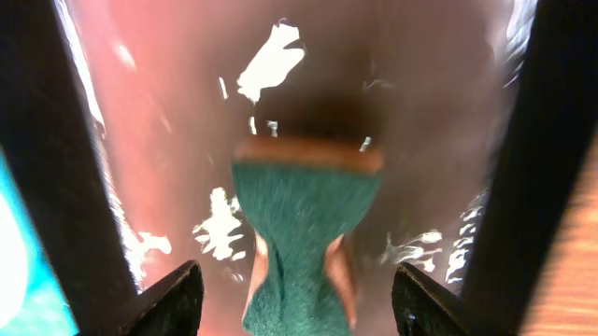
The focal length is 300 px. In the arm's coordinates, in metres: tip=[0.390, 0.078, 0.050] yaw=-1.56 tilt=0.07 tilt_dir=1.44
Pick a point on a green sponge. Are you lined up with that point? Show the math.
Green sponge: at (306, 203)
Going straight down, the gripper lands at: (300, 239)
Offset right in the image ~ 0.002 m
Offset up in the image ~ 0.014 m
Image right, in the arm's axes = (cos(yaw), sin(yaw)) = (cos(-1.56), sin(-1.56)) = (0.011, -1.000)
Image up, in the arm's axes = (-sin(yaw), cos(yaw)) = (1.000, 0.011)
Move = offset right * image right + offset up * image up = 0.002 * (0.011, -1.000) + 0.014 * (1.000, 0.011) = (0.014, -0.002) m
Target = tip + move = (0.390, 0.078) + (0.014, -0.002) = (0.404, 0.076) m
Distance to move = sqrt(0.014**2 + (-0.002)**2) = 0.014 m
Lined up (within 0.02 m)? 0.014 < 0.02, so yes
